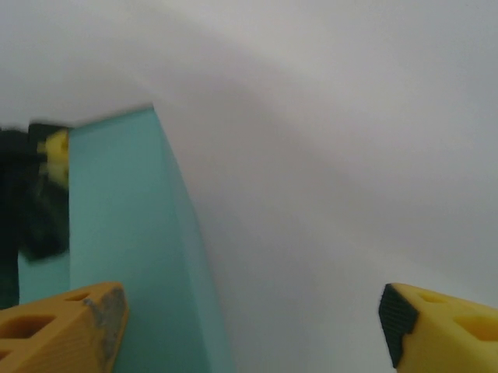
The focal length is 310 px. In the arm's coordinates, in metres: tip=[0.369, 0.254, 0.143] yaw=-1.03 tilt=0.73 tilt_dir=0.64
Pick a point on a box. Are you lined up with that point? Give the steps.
Box: pixel (117, 249)
Where the gripper would land if lowered straight down: (269, 283)
Error right in the image ≈ -0.048 m
Error up in the image ≈ 0.017 m
Image right, in the arm's axes = (cos(yaw), sin(yaw)) = (cos(-1.03), sin(-1.03)) = (0.515, -0.857)
Image up, in the arm's axes = (-sin(yaw), cos(yaw)) = (0.857, 0.515)
Move = error right × image right + error up × image up = -0.048 × (0.515, -0.857) + 0.017 × (0.857, 0.515) = (-0.010, 0.050) m
Target = tip + move = (0.369, 0.254) + (-0.010, 0.050) = (0.359, 0.304) m
Length of the move = √((-0.010)² + 0.050²) = 0.051 m
Lined up (within 0.02 m)? 0.051 ≥ 0.02, so no
